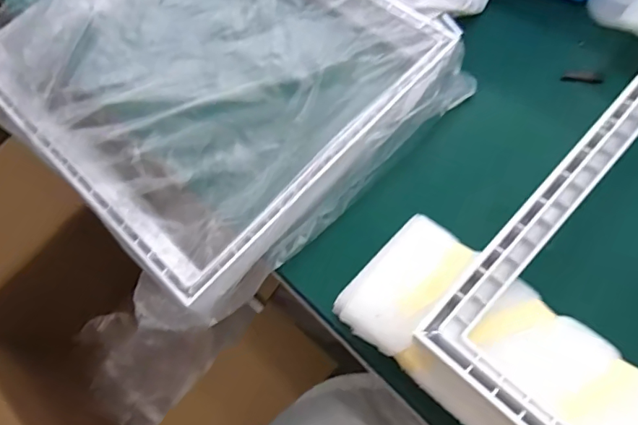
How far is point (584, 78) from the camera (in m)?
0.354
